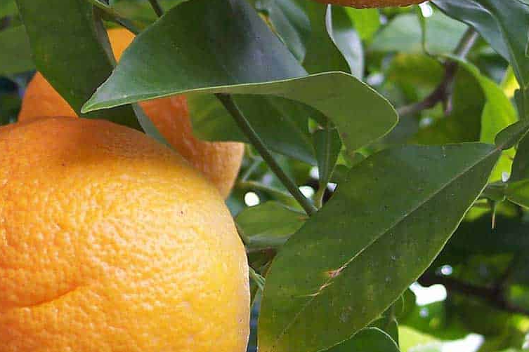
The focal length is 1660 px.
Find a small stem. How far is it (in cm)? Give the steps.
Pixel: (266, 154)
Edges: (220, 92), (313, 214)
Size in pixels = sqrt((313 - 220)**2 + (214 - 92)**2) = 153 px
Physical size ~ 3.7 cm
Depth = focal length * physical size / size in pixels = 1660 * 3.7 / 153 = 40.1 cm
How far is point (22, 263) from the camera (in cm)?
34.6
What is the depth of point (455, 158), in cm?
36.0
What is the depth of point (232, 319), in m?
0.358
